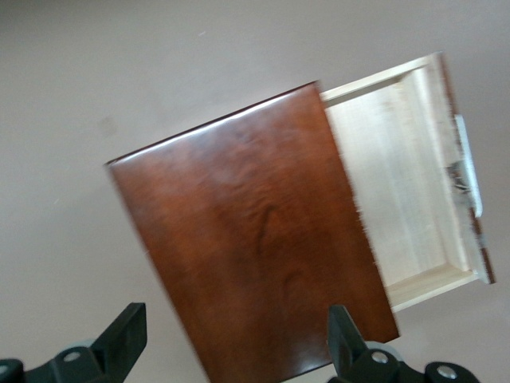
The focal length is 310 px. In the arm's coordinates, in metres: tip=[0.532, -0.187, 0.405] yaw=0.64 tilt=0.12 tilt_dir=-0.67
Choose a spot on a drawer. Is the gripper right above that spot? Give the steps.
Drawer: pixel (399, 129)
Going straight down, the gripper lands at: (243, 213)
Error right in the picture ~ 0.230 m
Error up in the picture ~ 0.092 m
Picture right, in the arm's axes = (cos(yaw), sin(yaw)) = (cos(0.64), sin(0.64)) = (0.802, 0.597)
Picture up, in the arm's axes = (-sin(yaw), cos(yaw)) = (-0.597, 0.802)
Move = error right * picture right + error up * picture up = 0.230 * (0.802, 0.597) + 0.092 * (-0.597, 0.802) = (0.130, 0.211) m
New position = tip + move = (0.532, -0.187) + (0.130, 0.211) = (0.662, 0.024) m
Distance to move = sqrt(0.130**2 + 0.211**2) = 0.248 m
Lined up (within 0.02 m)? 0.248 >= 0.02, so no
